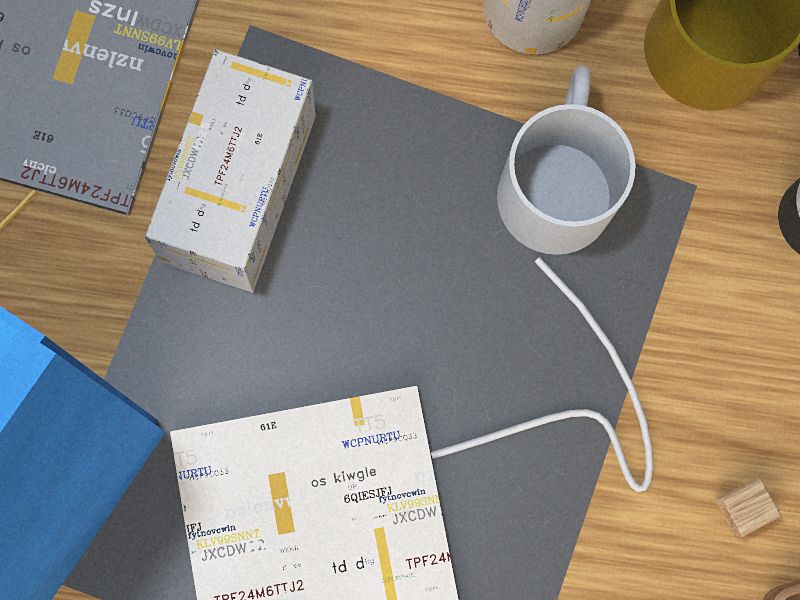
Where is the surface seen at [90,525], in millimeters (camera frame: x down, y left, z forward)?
(135, 185, 850)

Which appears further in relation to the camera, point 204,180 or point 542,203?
point 542,203

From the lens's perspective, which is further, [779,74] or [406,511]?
[779,74]

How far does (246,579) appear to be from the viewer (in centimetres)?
87.0

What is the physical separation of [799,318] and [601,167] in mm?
161

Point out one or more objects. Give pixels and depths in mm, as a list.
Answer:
- mug [565, 174]: 932 mm

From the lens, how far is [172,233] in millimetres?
846

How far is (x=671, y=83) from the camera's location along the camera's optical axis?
932 mm

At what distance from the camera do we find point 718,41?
0.953m

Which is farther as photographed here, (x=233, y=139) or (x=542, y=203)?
(x=542, y=203)

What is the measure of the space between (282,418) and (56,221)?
0.197 m

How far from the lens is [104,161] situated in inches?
36.21

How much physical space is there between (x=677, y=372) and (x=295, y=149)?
0.283 meters

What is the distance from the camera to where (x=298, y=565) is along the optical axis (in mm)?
873

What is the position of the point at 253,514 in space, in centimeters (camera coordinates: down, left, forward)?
(13.2, 9.0, 87.8)

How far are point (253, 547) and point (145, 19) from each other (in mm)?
352

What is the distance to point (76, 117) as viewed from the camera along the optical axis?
36.41 inches

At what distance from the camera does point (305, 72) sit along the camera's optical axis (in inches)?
37.17
